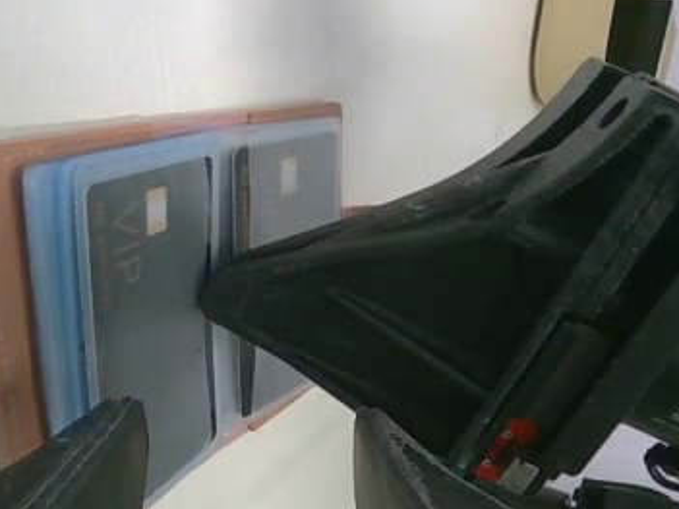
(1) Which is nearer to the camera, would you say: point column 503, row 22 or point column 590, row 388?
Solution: point column 590, row 388
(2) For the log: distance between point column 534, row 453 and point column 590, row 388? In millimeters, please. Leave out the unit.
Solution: 22
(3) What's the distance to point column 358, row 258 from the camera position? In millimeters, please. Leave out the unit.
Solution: 193
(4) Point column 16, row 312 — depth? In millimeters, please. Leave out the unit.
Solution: 152
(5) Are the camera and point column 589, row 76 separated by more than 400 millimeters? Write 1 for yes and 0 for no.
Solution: 0
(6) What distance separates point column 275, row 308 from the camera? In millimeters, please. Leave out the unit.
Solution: 202
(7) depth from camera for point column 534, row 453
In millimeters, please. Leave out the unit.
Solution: 185
